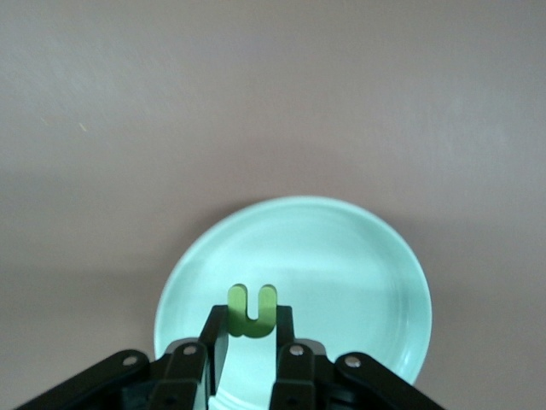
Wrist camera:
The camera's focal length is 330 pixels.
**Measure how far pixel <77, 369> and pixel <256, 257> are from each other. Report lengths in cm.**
15.8 cm.

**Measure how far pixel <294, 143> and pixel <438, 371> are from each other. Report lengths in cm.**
23.0 cm.

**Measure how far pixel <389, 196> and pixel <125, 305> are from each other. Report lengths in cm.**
21.2 cm.

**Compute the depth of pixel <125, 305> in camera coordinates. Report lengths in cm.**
23.9 cm.

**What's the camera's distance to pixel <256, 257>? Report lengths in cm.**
23.9 cm.

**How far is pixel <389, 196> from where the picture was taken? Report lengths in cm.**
25.2 cm.

